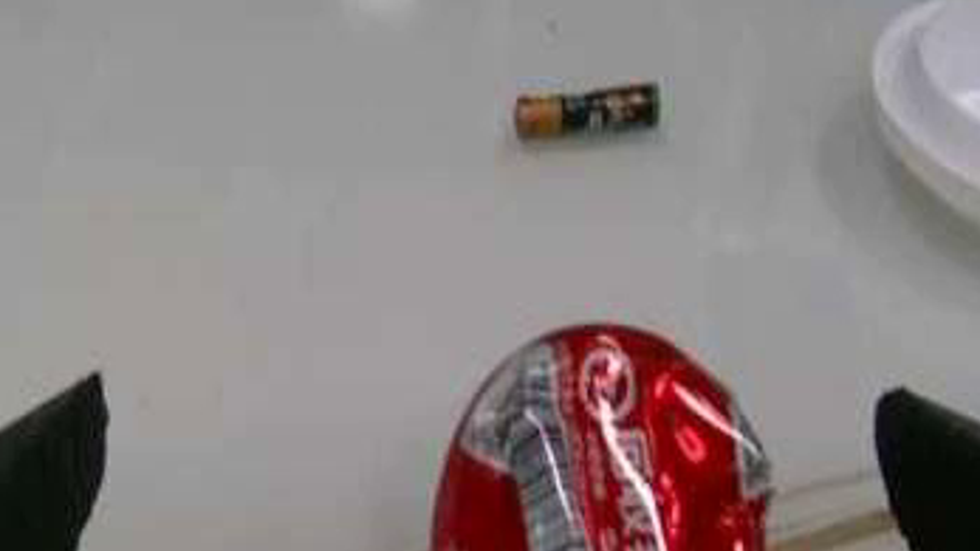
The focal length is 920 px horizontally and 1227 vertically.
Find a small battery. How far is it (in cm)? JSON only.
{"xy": [619, 108], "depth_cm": 27.6}
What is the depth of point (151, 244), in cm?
26.6
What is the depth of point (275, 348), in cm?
23.9
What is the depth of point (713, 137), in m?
0.277
